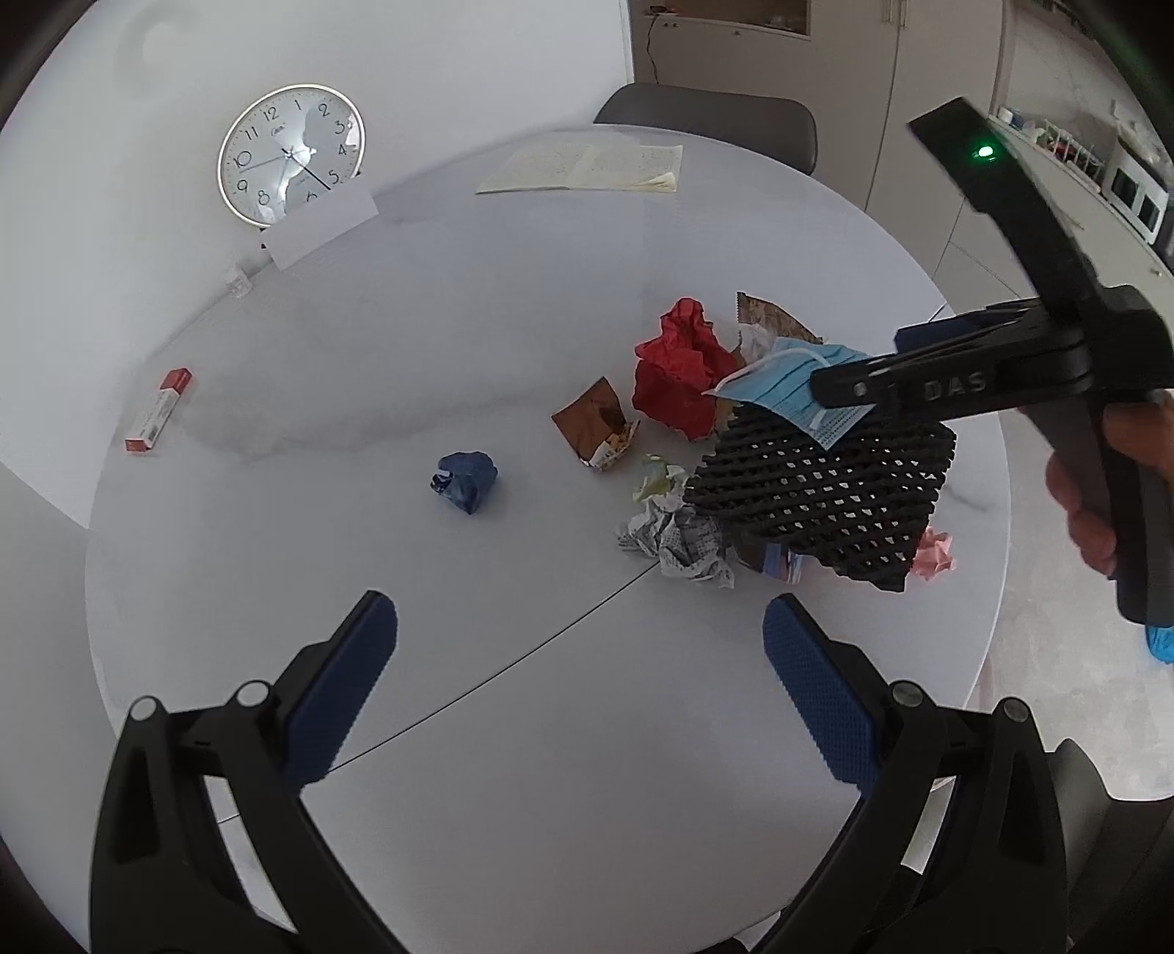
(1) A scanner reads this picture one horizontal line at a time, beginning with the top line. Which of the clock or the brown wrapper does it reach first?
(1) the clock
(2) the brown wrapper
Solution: (1) the clock
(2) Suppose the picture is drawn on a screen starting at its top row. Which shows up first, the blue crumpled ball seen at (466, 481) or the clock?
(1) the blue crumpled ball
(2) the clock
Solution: (2) the clock
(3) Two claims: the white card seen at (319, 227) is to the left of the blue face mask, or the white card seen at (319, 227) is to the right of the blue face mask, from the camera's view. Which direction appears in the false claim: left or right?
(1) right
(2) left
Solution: (1) right
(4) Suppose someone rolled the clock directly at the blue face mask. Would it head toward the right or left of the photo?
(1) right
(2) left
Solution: (1) right
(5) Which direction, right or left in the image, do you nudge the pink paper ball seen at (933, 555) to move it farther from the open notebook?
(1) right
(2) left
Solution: (1) right
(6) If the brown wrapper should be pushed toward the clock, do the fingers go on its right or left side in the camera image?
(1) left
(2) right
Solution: (2) right
